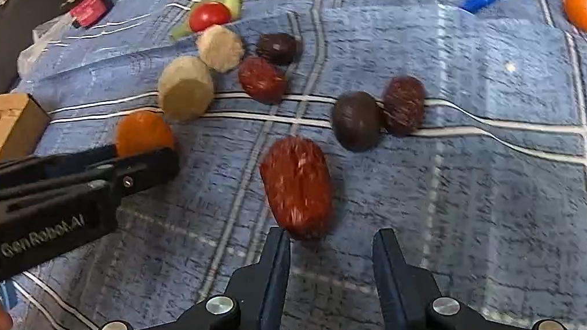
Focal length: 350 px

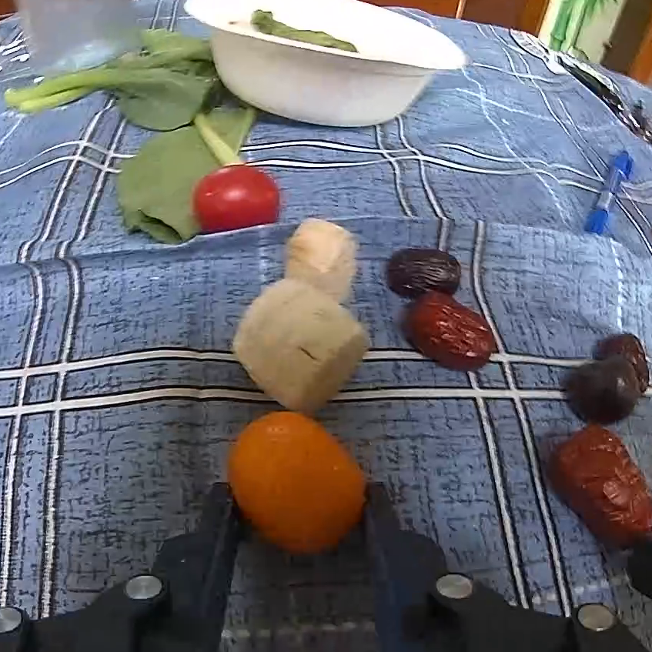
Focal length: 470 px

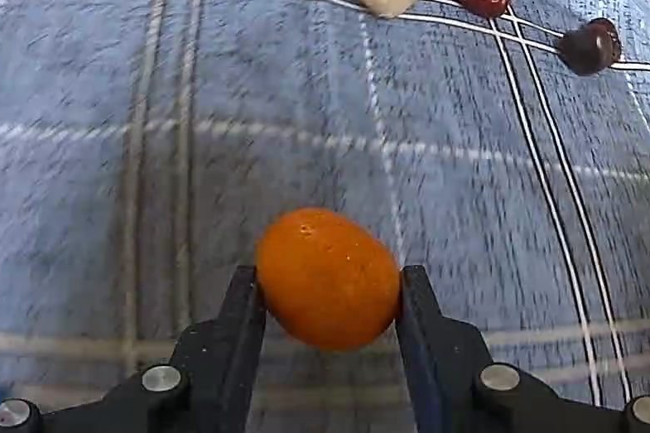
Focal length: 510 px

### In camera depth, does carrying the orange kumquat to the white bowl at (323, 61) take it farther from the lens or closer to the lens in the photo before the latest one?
farther

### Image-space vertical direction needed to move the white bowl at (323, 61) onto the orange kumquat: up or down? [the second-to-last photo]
down

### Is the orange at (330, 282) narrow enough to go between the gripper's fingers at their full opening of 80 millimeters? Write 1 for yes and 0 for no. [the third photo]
1

